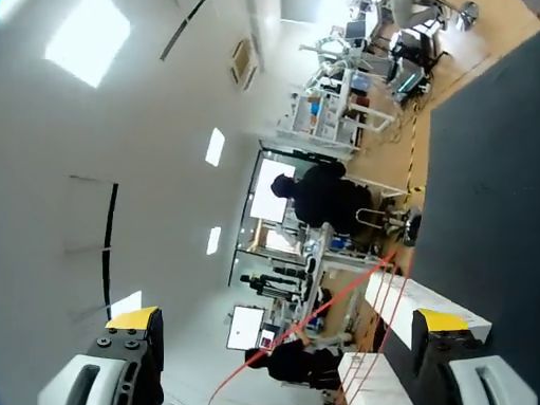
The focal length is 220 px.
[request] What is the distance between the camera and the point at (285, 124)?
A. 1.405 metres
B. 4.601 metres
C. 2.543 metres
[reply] B
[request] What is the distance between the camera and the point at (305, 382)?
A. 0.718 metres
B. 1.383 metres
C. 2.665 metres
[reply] B
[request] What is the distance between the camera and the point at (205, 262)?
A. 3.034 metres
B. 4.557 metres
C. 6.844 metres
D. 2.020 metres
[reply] B
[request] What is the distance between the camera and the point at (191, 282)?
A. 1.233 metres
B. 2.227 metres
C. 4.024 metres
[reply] C
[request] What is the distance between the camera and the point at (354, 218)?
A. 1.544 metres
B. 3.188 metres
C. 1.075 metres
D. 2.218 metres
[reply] A
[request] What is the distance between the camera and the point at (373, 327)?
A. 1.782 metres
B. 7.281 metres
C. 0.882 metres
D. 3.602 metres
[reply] A
